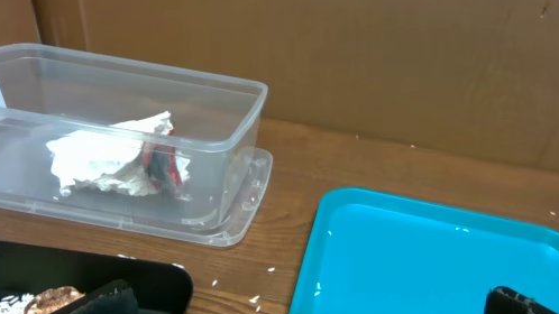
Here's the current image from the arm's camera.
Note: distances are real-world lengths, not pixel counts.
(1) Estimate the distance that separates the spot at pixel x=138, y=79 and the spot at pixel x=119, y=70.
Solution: 2.3 centimetres.
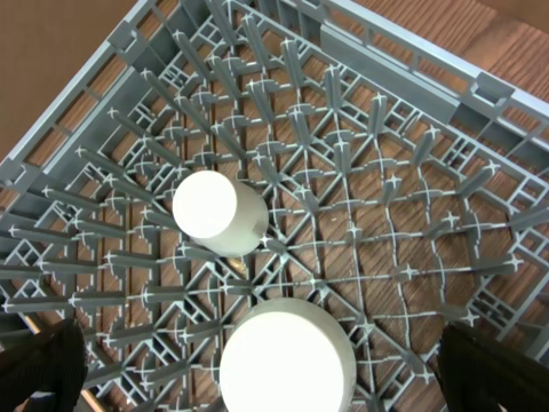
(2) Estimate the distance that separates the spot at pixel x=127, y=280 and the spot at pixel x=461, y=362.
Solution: 40.0 centimetres.
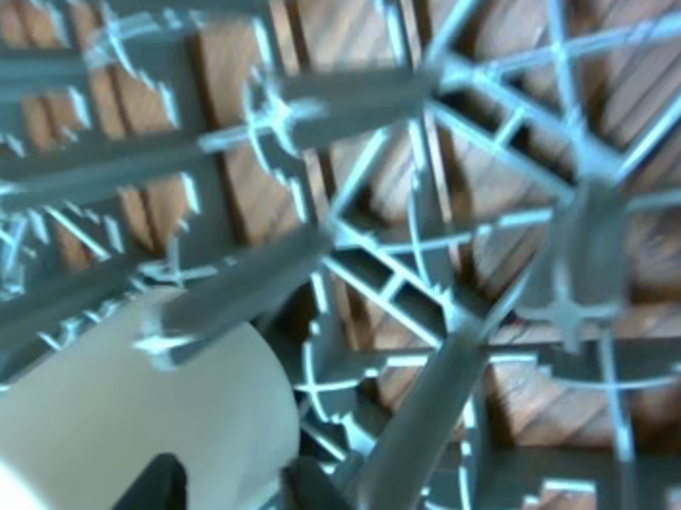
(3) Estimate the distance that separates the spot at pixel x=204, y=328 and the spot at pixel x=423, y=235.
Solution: 6.4 centimetres.
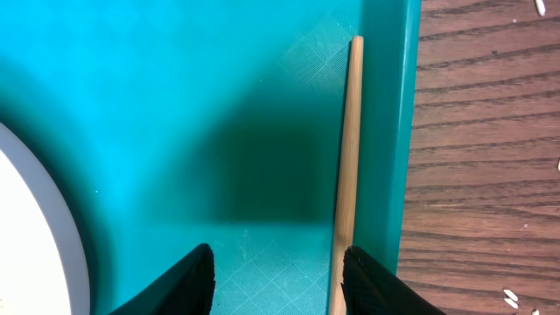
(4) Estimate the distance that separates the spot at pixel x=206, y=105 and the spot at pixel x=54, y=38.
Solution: 6.9 centimetres.
